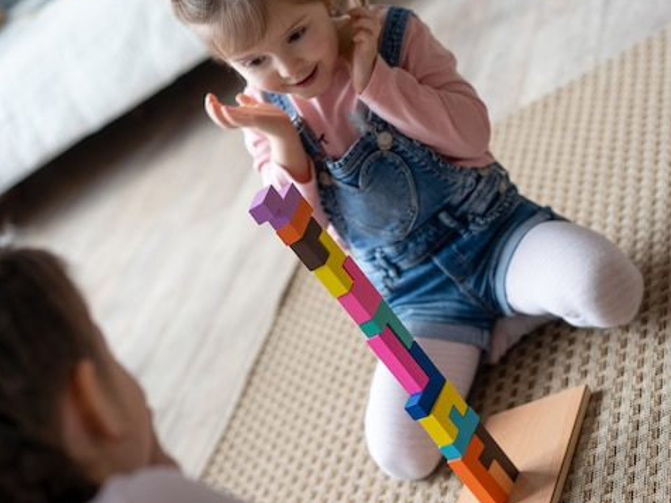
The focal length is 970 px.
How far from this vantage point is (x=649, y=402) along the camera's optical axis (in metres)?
0.98

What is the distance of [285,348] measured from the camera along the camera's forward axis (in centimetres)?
144

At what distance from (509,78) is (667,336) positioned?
2.44 feet

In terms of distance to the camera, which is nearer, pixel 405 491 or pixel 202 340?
pixel 405 491

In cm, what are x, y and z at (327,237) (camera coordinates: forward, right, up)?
(87, -1, 1)

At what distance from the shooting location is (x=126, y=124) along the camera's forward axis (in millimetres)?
2436

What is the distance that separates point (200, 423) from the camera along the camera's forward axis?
1432 mm

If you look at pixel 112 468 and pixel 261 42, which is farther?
pixel 261 42

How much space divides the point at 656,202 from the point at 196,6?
0.61m

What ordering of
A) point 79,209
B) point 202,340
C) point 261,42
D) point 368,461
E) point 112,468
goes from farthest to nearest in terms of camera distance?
1. point 79,209
2. point 202,340
3. point 368,461
4. point 261,42
5. point 112,468

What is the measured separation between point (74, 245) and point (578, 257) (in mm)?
1350

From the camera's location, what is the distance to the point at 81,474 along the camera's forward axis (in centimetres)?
56

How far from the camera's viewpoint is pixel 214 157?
2.04 meters

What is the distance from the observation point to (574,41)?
5.28ft

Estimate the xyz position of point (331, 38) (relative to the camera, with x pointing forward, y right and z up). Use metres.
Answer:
(1.02, 0.00, 0.22)

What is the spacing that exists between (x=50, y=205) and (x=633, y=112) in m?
1.47

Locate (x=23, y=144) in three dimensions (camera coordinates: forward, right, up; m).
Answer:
(2.19, -0.70, 0.24)

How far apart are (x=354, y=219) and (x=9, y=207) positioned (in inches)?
59.3

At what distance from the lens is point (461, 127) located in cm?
107

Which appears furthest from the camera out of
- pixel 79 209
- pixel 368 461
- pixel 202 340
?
pixel 79 209

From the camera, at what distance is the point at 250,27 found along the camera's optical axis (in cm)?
95

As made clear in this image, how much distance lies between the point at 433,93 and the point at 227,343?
2.13ft

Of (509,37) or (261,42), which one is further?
(509,37)
